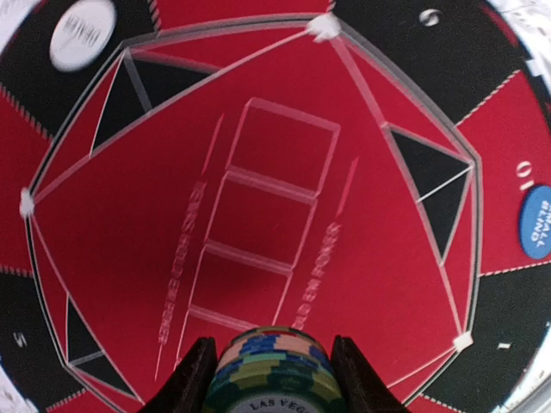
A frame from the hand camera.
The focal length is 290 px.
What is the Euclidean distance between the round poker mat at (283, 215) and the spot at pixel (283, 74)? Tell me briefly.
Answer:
Somewhere around 7.0 centimetres.
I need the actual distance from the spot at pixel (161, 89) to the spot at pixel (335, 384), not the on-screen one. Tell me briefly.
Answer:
~14.8 centimetres
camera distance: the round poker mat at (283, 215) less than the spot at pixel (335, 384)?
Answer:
no
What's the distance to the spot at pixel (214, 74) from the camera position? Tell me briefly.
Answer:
13.6 centimetres from the camera.
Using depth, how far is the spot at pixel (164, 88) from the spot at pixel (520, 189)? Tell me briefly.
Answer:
Somewhere around 21.8 centimetres.
